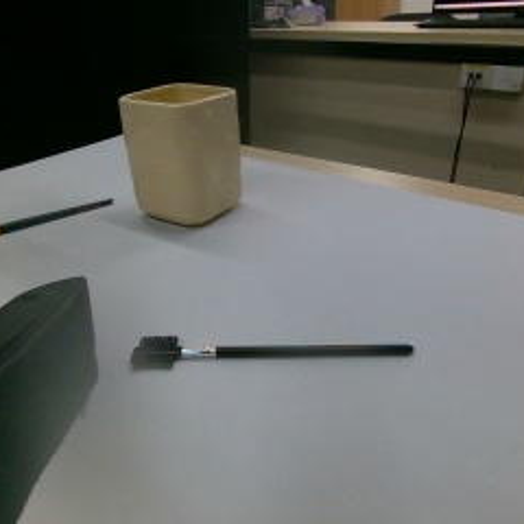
Is it correct to say that the black brush at column 278, row 352 sits nearer to the camera than the gold-ferrule brush at column 20, row 225? Yes
When passing the black brush at column 278, row 352 over to the cup at column 184, row 153, does the object travel leftward in the photo? Yes
If a scanner moves across this frame left to right, which of the gold-ferrule brush at column 20, row 225 or the black brush at column 278, row 352 gets scanned earlier? The gold-ferrule brush
Which direction should the gold-ferrule brush at column 20, row 225 be nudged, right or left, to bring it sideways toward the cup at column 184, row 153 in the picture? Right
